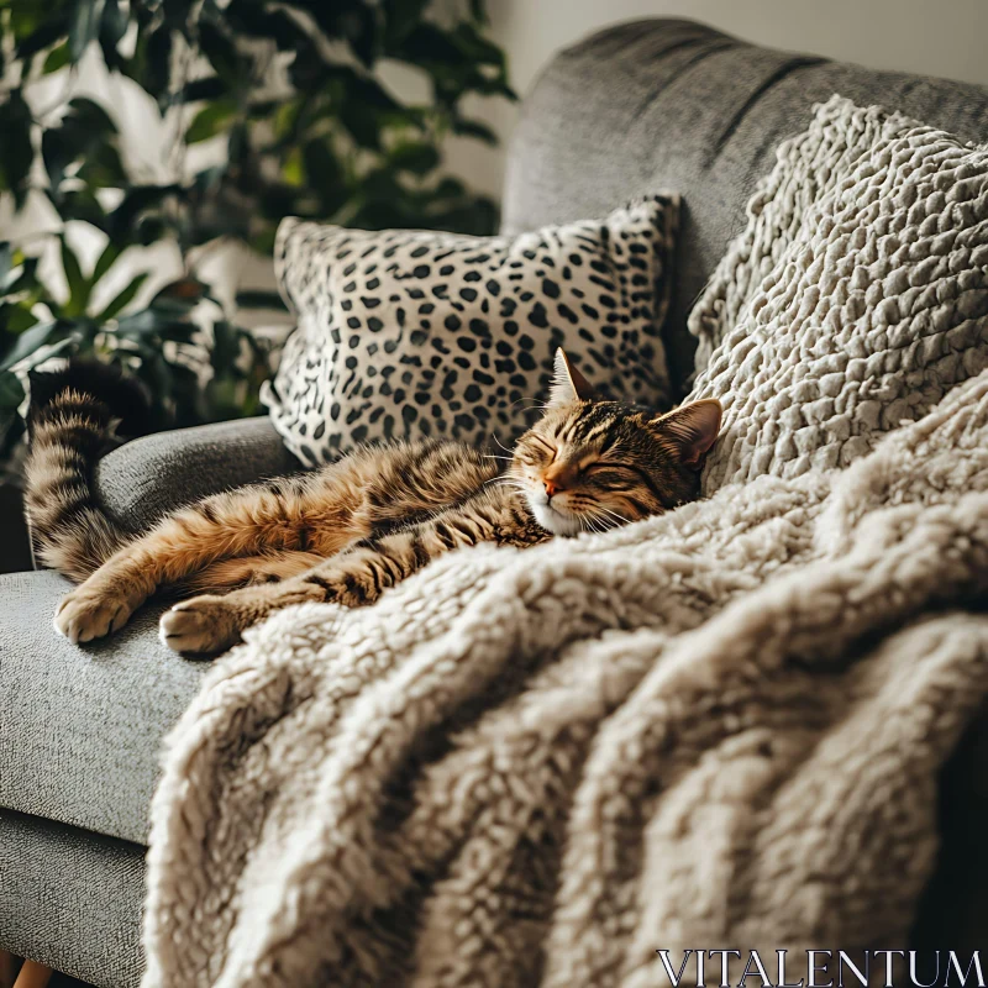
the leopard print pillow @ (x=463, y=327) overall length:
0.41 m
